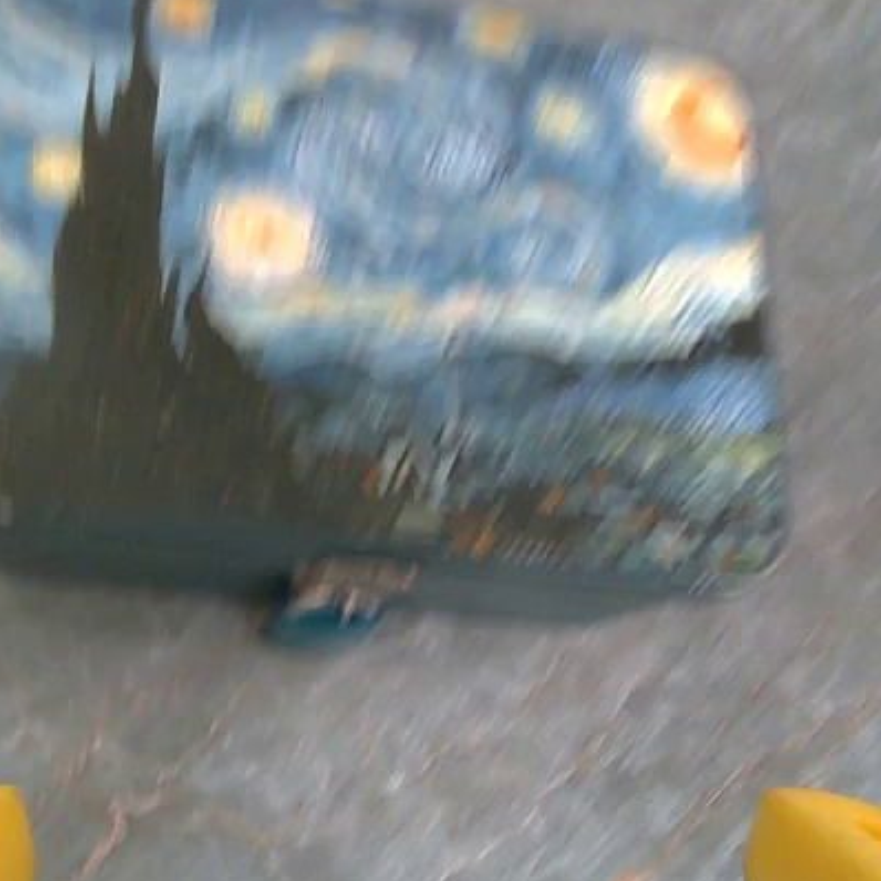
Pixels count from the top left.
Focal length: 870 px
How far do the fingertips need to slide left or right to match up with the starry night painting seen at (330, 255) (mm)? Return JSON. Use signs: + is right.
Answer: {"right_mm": -12}
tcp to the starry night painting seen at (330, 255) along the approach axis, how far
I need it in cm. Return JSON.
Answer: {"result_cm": 10.6}
